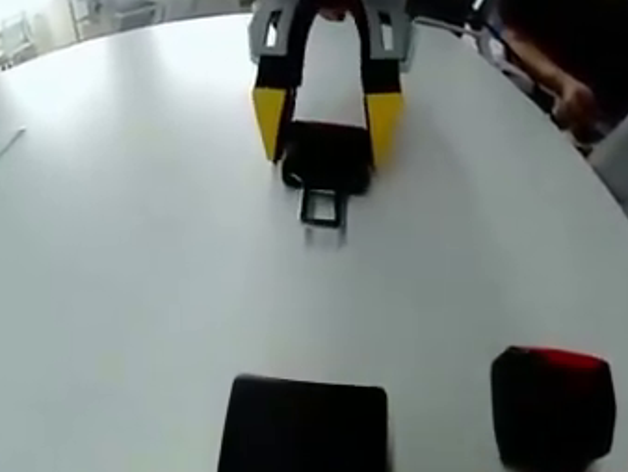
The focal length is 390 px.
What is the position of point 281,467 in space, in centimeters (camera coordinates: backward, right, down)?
(-9.1, -0.8, 6.1)

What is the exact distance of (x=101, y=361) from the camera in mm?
150

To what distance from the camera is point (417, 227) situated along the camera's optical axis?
22.2 cm

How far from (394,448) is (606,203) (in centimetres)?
29.4

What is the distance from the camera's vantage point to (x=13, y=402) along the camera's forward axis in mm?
130

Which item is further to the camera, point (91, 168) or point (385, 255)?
point (91, 168)

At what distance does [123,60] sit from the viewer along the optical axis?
48.6 centimetres

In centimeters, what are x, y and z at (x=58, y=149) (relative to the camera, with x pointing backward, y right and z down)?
(-29.6, -22.2, -9.2)

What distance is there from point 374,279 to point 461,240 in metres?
0.064

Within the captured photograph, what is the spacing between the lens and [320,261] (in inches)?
7.79

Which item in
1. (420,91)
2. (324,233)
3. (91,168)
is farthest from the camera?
(420,91)

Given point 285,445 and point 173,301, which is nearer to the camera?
point 285,445

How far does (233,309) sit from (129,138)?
20.6cm

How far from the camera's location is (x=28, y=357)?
0.486ft

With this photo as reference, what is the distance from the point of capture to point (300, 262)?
196 mm

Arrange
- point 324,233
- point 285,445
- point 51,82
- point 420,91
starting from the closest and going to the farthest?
point 285,445
point 324,233
point 420,91
point 51,82

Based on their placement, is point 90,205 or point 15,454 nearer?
point 15,454

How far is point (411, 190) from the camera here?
247 millimetres

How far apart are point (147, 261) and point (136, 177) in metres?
0.087

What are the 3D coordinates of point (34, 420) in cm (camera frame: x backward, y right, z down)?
(-12.6, -12.3, 7.3)

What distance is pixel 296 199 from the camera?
23.3 cm

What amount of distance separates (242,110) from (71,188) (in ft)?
0.502

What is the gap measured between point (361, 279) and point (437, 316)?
0.041 m
